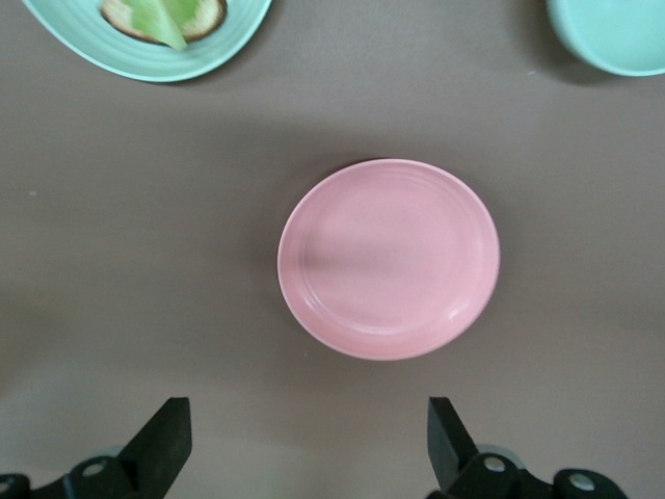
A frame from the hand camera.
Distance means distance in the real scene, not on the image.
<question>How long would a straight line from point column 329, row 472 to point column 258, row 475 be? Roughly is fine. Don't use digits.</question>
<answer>Nine centimetres.</answer>
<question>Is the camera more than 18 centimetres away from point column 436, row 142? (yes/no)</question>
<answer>Yes.</answer>
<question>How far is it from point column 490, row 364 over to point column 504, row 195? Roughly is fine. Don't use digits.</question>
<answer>Nineteen centimetres.</answer>
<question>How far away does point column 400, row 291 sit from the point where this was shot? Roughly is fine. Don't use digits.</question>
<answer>Thirty-nine centimetres.</answer>
